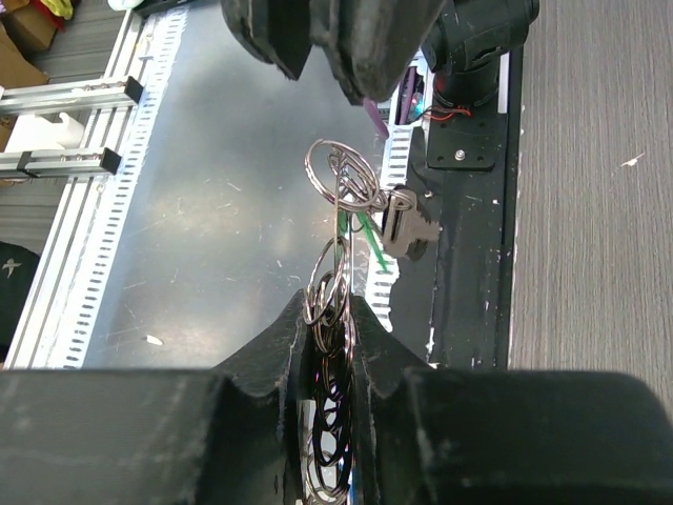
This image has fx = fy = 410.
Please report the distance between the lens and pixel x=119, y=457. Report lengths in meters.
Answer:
0.030 m
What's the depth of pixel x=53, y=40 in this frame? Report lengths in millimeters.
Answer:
2095 mm
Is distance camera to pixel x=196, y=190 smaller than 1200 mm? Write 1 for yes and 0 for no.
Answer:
1
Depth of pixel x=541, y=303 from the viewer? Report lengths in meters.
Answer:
0.375 m
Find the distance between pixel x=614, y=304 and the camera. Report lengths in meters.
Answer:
0.358 m
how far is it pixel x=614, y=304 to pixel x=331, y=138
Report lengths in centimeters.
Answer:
33.5 cm
